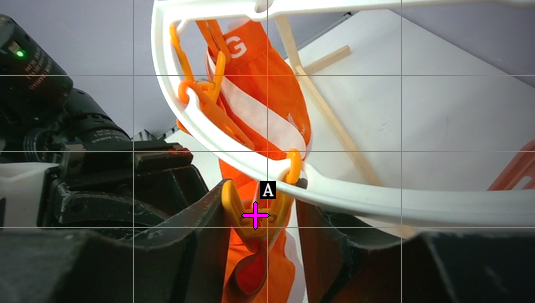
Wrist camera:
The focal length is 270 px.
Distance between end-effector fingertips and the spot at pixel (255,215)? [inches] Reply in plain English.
0.9 in away.
